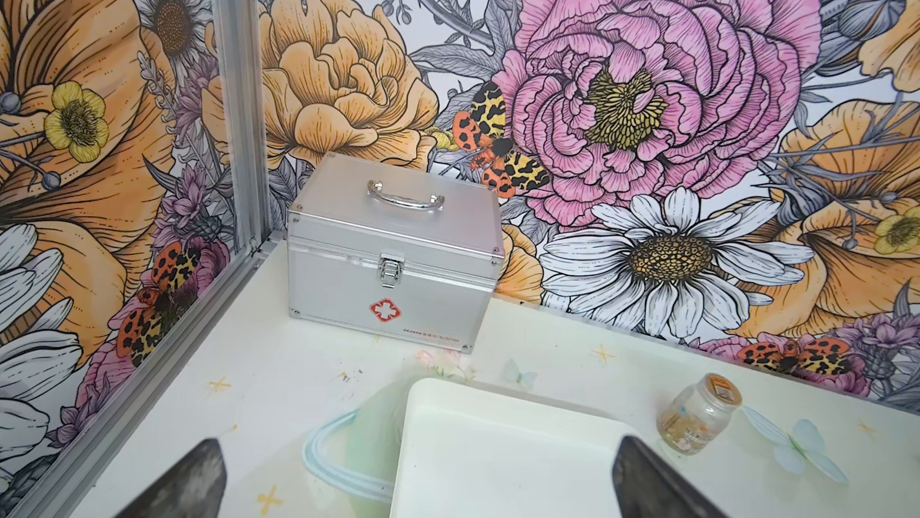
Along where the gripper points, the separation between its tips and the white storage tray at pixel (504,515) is 6.8 in.
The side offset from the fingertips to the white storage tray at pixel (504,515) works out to 3.1 in right.
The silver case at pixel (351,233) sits 14.6 in from the gripper's fingertips.
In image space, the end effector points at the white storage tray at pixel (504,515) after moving down.
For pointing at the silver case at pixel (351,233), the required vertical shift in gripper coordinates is down.
